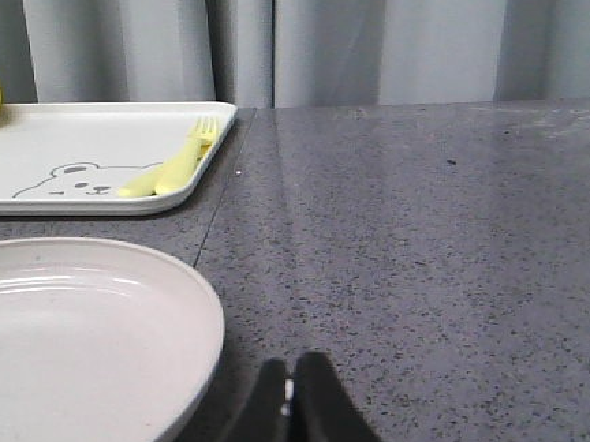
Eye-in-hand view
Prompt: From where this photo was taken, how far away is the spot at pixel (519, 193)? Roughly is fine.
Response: 18 inches.

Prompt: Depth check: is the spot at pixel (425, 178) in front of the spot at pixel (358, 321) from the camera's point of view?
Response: Nope.

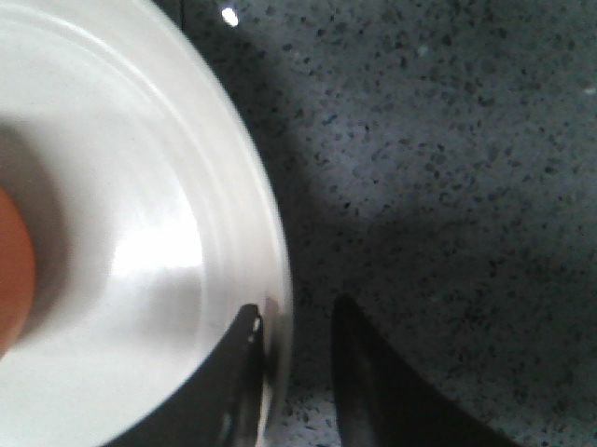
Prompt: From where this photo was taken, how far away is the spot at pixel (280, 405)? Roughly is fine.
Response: 5 inches.

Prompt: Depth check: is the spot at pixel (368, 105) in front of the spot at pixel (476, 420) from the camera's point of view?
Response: Nope.

